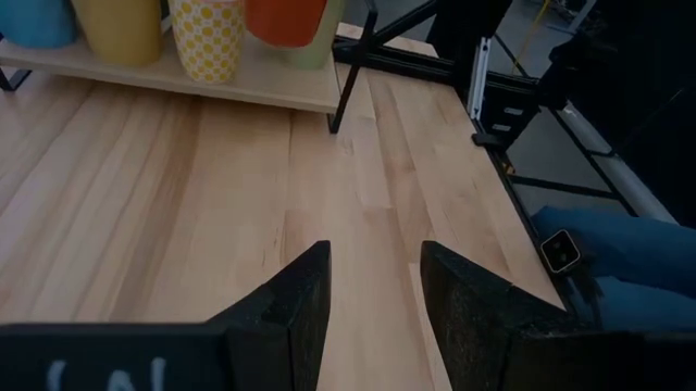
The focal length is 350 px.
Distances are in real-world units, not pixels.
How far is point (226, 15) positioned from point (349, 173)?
23.3 cm

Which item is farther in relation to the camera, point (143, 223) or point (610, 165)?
point (610, 165)

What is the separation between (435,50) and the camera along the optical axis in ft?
2.951

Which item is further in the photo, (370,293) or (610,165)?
(610,165)

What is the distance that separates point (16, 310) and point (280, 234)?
0.219 m

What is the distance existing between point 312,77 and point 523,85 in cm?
51.7

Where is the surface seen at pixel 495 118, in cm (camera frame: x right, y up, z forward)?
(32.7, 18.2, 79.2)

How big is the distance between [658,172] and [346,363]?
8.868ft

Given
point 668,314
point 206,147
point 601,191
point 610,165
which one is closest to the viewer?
point 206,147

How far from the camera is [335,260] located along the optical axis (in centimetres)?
37.8

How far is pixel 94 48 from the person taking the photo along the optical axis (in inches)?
16.65

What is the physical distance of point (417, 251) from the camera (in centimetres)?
41.6

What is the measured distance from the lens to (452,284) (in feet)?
0.267

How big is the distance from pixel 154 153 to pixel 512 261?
17.96 inches

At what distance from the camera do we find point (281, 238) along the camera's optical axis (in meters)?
0.378

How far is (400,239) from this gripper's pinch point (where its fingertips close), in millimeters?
318

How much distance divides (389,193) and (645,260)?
0.441 metres

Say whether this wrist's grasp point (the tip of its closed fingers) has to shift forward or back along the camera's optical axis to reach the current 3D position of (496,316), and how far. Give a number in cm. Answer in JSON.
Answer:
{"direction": "back", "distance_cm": 4.6}

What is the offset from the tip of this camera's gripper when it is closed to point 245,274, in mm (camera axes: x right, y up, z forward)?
(-112, -54, 230)

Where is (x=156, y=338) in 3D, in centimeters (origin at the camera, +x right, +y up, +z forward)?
(-1.9, -1.4, 3.4)

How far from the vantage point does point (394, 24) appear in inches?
24.75

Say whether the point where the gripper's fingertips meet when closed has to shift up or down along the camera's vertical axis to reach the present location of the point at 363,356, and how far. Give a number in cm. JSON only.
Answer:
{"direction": "down", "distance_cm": 12.4}

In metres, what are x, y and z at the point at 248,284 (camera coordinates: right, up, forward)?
(-0.097, -0.081, 0.334)

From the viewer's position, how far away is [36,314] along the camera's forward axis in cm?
27.2

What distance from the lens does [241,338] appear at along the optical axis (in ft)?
0.126

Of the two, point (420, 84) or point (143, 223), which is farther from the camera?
point (420, 84)

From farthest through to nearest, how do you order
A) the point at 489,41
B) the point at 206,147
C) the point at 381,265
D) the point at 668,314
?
the point at 489,41
the point at 668,314
the point at 206,147
the point at 381,265
